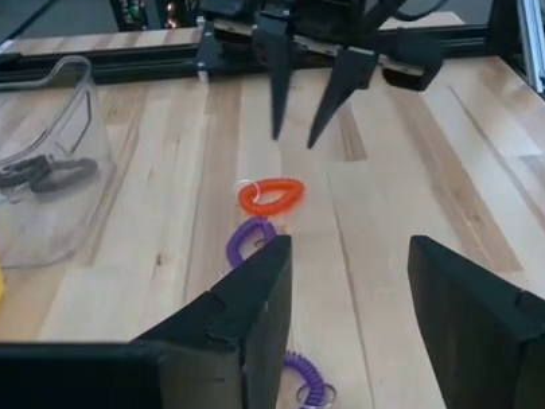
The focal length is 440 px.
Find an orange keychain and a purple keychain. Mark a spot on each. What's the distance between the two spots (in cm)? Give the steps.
Orange keychain: pixel (276, 184), depth: about 41.1 cm
Purple keychain: pixel (300, 365), depth: about 27.8 cm
Offset in the image plane: about 11.7 cm
Depth offset = 41.1 - 27.8 = 13.3 cm
Total distance = sqrt(offset in the image plane^2 + depth offset^2) = sqrt(11.7^2 + 13.3^2) = 17.7 cm
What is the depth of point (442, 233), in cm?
36.6
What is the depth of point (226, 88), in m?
0.58
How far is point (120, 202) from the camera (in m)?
0.41
